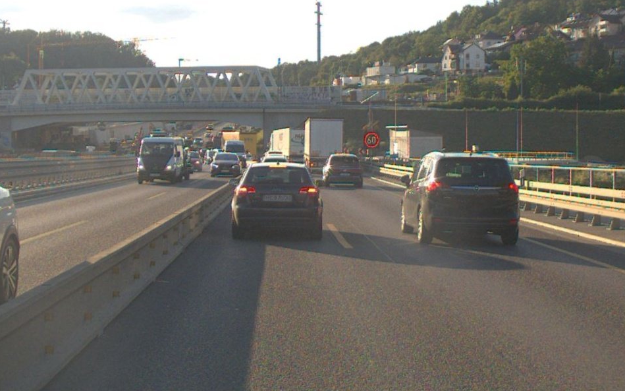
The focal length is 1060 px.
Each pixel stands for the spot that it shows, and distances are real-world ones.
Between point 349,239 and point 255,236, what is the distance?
6.02 ft

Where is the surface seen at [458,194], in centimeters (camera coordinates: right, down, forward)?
(254, -1, 1859)

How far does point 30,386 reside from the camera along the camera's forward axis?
644 centimetres

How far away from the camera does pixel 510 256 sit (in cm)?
1713

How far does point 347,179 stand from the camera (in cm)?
5235

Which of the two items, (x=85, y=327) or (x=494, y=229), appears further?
(x=494, y=229)

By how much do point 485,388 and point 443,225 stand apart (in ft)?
37.3

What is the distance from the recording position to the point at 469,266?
15.4 m

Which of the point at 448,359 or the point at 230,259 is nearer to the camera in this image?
the point at 448,359

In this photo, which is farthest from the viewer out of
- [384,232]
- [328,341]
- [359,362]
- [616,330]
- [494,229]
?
[384,232]

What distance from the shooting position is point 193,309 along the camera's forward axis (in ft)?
35.3

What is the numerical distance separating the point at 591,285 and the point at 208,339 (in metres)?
6.04

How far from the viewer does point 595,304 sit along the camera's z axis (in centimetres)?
1143

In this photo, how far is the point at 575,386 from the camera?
24.0ft

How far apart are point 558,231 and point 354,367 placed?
16052 millimetres

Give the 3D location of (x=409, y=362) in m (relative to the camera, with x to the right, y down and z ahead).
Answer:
(0.73, 1.20, 8.07)

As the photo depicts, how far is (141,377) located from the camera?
7486mm

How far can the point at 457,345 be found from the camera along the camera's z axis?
348 inches

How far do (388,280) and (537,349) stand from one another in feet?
16.0

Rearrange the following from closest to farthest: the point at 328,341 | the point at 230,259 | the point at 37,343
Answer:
the point at 37,343
the point at 328,341
the point at 230,259

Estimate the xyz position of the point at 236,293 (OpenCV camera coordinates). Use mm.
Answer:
(-866, 1047, 12030)

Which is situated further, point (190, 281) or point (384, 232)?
point (384, 232)

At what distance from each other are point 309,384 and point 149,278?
17.5 ft
